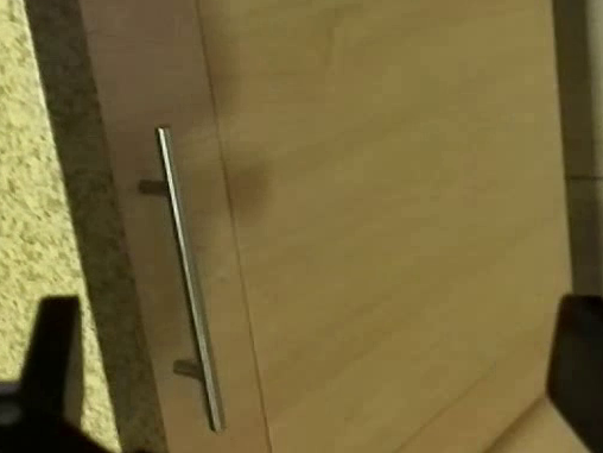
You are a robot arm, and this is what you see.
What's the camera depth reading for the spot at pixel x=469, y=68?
90.4 cm
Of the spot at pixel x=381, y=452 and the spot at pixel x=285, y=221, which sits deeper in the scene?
the spot at pixel x=381, y=452
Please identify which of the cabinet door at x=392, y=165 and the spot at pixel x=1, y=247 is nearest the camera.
the spot at pixel x=1, y=247
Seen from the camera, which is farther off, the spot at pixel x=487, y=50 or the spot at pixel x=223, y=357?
the spot at pixel x=487, y=50
